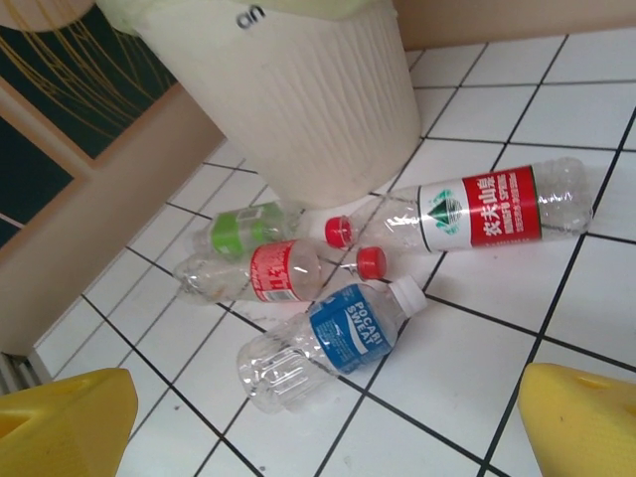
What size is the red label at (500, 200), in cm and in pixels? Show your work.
Real size ≈ 5.7 cm
Endpoints: (496, 172), (507, 242)
Apparent size = √((507 - 496)² + (242 - 172)²) = 71 px
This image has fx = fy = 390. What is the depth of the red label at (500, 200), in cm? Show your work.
Depth = focal length · real size / apparent size = 390 · 5.7 / 71 = 31.3 cm
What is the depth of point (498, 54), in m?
0.525
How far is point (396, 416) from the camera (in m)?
0.299
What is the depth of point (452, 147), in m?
0.454
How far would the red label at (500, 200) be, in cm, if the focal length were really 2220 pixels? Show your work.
Depth = focal length · real size / apparent size = 2220 · 5.7 / 71 = 178.2 cm
